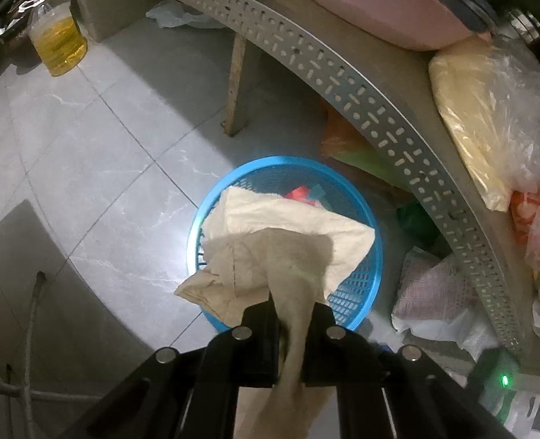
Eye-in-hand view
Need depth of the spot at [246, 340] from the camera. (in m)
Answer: Close to 0.073 m.
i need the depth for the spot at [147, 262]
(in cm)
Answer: About 44.1 cm from the camera.
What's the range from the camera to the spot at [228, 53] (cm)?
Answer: I'd say 56.5 cm.
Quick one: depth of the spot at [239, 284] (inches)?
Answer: I'd say 4.8 in.
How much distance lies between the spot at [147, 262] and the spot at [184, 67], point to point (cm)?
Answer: About 50.0 cm.
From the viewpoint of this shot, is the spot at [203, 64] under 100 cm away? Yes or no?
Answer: Yes
